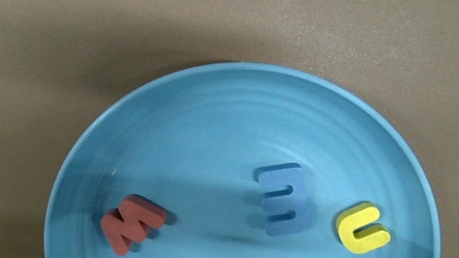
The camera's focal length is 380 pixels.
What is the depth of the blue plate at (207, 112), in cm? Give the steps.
Actual span ≈ 19.0 cm
Edge pixels: (46, 216), (438, 216)
Span in pixels = 438 - 46 = 392 px
Distance = focal length * actual span / span in pixels = 380 * 19.0 / 392 = 18.4 cm
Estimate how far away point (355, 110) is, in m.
0.17
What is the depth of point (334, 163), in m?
0.20
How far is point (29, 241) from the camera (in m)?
0.22
